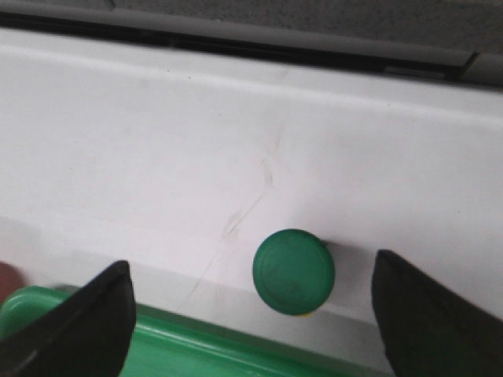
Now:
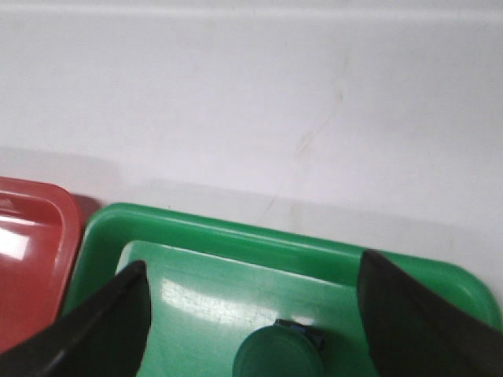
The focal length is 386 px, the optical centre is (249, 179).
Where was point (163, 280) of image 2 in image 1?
hidden
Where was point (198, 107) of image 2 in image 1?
[127, 173]
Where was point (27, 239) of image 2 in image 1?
out of view
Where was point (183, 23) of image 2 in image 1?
[114, 75]
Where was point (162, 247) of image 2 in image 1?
hidden
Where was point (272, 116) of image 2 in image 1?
[202, 192]
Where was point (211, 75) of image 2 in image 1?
[142, 139]
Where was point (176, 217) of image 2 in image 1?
hidden
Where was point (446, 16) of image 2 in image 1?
[376, 104]
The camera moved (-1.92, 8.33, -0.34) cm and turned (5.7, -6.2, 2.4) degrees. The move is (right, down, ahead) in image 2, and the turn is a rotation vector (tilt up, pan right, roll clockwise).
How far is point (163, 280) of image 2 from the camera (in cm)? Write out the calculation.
In image 1: hidden, so can't triangulate
Depth ≈ 25.9 cm
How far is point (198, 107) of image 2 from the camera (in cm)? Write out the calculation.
In image 1: (127, 173)
Lens distortion: small
Corrected for the turn = (127, 173) rotated by (-5.7, 6.2, -2.4) degrees = (172, 215)
Disparity in y = 215 - 107 = 108 px
Pixels from centre = 215 - 179 = 36 px
Depth = (focal length · move down - pixels from centre · move ahead) / disparity = (386 · 8.33 - 36 · (-0.34)) / 108 = (3215.38 - (-12.24)) / 108 = 3227.62 / 108 = 29.9 cm
